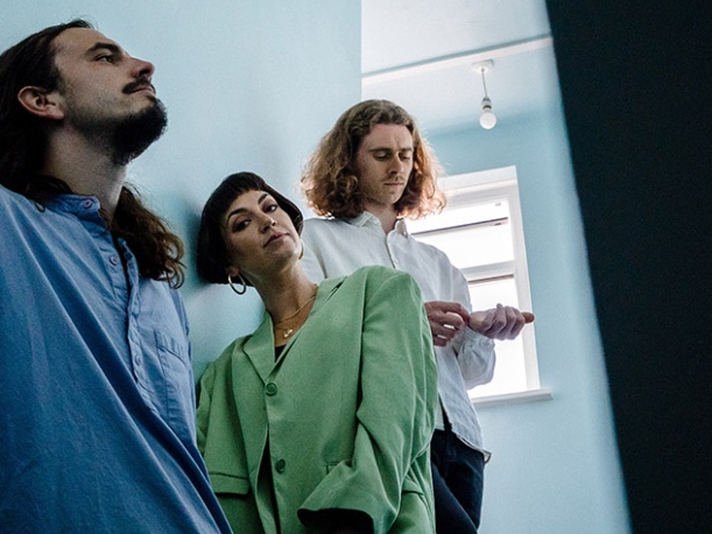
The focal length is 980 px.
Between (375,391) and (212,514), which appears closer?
(212,514)

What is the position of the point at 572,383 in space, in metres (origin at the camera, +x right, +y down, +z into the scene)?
(0.89, 0.48, 4.08)

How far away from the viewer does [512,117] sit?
479 cm

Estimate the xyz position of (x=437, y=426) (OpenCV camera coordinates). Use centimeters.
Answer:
(17, 33, 206)

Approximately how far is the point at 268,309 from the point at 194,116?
49 centimetres

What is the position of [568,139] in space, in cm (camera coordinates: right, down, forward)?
(7, -4, 34)

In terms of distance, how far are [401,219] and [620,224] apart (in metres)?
2.26

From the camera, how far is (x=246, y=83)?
2.57 meters

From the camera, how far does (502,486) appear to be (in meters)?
3.88

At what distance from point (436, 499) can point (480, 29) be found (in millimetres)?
2840

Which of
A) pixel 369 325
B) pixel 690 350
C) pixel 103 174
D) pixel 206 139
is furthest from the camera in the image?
pixel 206 139

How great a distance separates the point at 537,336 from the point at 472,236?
751 millimetres

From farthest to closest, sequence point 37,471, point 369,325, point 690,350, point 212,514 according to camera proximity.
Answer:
1. point 369,325
2. point 212,514
3. point 37,471
4. point 690,350

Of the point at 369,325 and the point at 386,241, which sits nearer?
the point at 369,325

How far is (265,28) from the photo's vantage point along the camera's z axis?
9.19 ft

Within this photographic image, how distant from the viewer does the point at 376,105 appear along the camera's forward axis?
2635 millimetres

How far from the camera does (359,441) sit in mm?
1623

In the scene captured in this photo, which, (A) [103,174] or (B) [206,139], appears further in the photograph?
(B) [206,139]

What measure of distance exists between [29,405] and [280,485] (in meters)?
0.61

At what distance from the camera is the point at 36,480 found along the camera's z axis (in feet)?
3.61

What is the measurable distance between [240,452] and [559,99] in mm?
1482

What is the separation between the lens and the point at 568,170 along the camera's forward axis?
0.34 metres

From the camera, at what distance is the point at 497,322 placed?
2241mm
